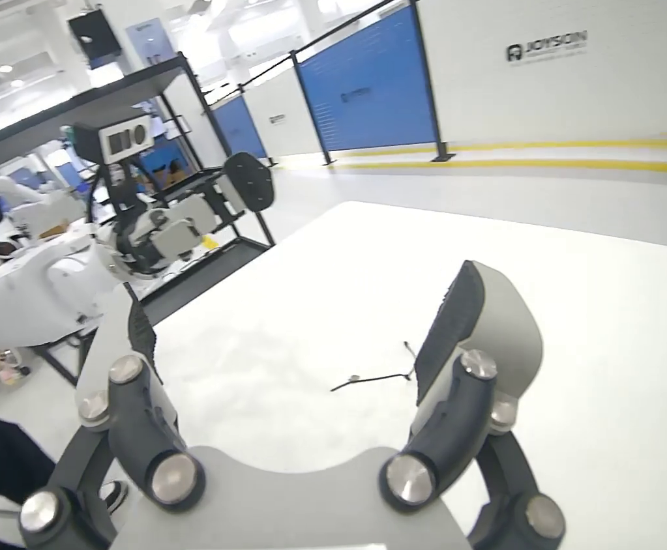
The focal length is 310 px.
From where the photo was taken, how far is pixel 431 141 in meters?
1.915

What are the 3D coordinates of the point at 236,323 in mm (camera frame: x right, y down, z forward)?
(-156, 80, 504)

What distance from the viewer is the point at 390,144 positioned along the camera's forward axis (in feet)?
6.874

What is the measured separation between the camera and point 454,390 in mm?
77

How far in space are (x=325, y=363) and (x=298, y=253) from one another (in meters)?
0.281

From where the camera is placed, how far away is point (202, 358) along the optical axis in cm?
46.4

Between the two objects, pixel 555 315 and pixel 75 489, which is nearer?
pixel 75 489

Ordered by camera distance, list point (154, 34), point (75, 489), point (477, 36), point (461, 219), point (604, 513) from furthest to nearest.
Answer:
point (154, 34) → point (477, 36) → point (461, 219) → point (604, 513) → point (75, 489)

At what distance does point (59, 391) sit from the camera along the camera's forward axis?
4.508ft

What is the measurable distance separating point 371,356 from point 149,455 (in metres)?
0.331

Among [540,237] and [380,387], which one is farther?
[540,237]

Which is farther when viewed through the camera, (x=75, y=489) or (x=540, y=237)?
(x=540, y=237)

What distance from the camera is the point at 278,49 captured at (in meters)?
4.366

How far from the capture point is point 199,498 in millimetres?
58

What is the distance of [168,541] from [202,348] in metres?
0.463

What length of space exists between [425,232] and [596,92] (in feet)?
4.862

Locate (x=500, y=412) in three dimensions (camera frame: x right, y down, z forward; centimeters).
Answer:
(4.1, 3.4, 8.3)

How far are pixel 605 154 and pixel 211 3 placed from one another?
509.0 cm

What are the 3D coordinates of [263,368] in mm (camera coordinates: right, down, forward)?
(-91, 122, 414)

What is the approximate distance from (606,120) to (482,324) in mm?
1909

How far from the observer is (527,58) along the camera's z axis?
1413mm

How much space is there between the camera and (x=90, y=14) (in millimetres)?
2149

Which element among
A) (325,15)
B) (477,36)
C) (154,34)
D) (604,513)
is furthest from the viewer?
(325,15)
